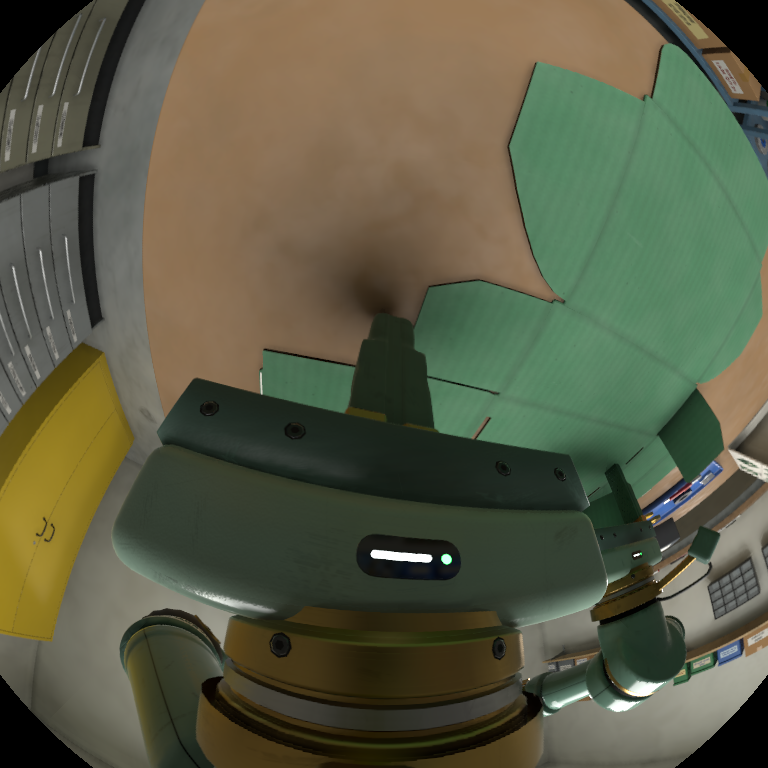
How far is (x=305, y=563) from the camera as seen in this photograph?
0.039 m

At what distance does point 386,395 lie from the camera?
0.096 meters

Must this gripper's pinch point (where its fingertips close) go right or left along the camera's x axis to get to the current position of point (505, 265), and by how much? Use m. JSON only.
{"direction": "right", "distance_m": 0.063}

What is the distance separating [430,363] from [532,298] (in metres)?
0.074

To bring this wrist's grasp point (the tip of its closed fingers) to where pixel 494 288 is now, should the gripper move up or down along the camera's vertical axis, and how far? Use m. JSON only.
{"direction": "up", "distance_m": 0.025}

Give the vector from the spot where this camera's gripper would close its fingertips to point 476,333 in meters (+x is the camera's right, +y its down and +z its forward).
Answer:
(0.052, -0.003, 0.013)

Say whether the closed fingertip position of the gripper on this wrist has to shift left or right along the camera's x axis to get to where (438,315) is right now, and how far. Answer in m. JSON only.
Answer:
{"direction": "right", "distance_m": 0.027}

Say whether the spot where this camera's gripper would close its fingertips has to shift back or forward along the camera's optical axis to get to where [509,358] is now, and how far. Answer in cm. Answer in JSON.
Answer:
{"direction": "forward", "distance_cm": 2.3}

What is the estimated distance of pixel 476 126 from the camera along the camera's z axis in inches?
3.65

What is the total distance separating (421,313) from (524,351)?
0.238 feet

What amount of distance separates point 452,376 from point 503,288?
66 mm

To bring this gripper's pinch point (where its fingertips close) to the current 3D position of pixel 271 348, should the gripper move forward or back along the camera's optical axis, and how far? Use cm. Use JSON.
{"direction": "forward", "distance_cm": 2.9}

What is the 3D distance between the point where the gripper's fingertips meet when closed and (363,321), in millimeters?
23

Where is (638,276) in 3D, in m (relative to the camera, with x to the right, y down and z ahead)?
(0.163, -0.069, 0.126)

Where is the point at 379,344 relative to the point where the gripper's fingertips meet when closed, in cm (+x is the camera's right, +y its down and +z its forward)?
(-0.5, 1.1, -3.3)

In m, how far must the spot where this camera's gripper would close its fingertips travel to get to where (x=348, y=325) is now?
0.030

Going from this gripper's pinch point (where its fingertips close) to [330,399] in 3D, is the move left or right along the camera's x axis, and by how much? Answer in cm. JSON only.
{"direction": "left", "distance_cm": 4.1}

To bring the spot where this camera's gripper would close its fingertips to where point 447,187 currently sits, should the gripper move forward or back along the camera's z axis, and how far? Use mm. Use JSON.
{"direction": "back", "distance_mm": 35}

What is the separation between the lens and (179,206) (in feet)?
0.378

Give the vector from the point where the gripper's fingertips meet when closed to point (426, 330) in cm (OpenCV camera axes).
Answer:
(2.1, -0.4, 1.4)
